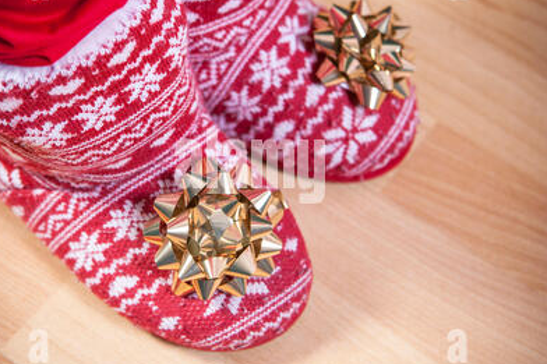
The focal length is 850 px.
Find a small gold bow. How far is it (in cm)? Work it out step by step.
Position in the image: (216, 230)
Edges: (172, 289), (256, 188)
Size in the image = sqrt((256 - 172)^2 + (289 - 188)^2) = 131 px
Physical size ≈ 5.8 cm
Distance from the camera = focal length * physical size / size in the image = 850 * 5.8 / 131 = 37.6 cm
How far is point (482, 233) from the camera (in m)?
0.482
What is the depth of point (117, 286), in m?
0.405
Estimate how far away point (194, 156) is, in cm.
39.7
